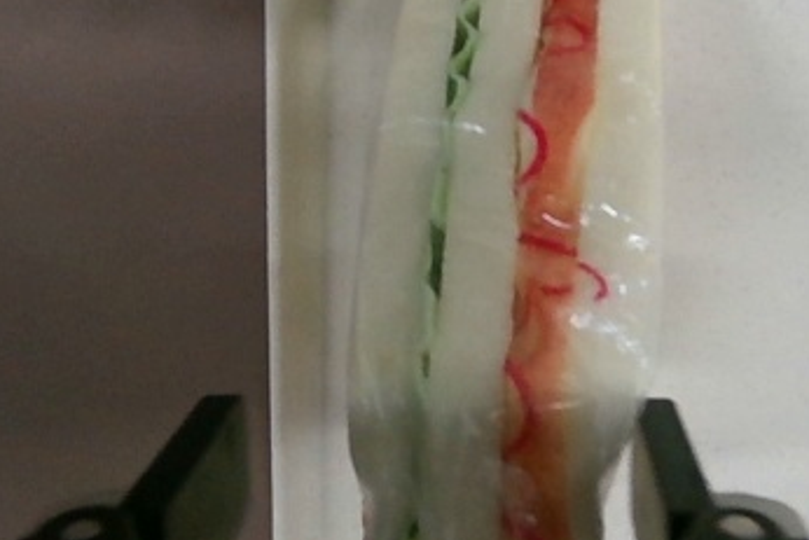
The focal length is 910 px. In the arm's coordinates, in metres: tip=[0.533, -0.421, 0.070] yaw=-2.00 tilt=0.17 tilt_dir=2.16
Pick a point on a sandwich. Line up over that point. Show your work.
Sandwich: pixel (520, 288)
Going straight down, the gripper lands at: (444, 428)
Gap right in the picture: about 0.015 m
Gap up in the picture: about 0.037 m
Picture right, in the arm's axes = (cos(yaw), sin(yaw)) = (cos(-2.00), sin(-2.00)) = (-0.416, -0.909)
Picture up, in the arm's axes = (-sin(yaw), cos(yaw)) = (0.909, -0.416)
Move = gap right * picture right + gap up * picture up = 0.015 * (-0.416, -0.909) + 0.037 * (0.909, -0.416) = (0.027, -0.029) m
Goal = tip + move = (0.533, -0.421) + (0.027, -0.029) = (0.560, -0.450) m
Distance to move = sqrt(0.027^2 + (-0.029)^2) = 0.040 m
Lined up already (within 0.02 m)? 0.040 >= 0.02, so no
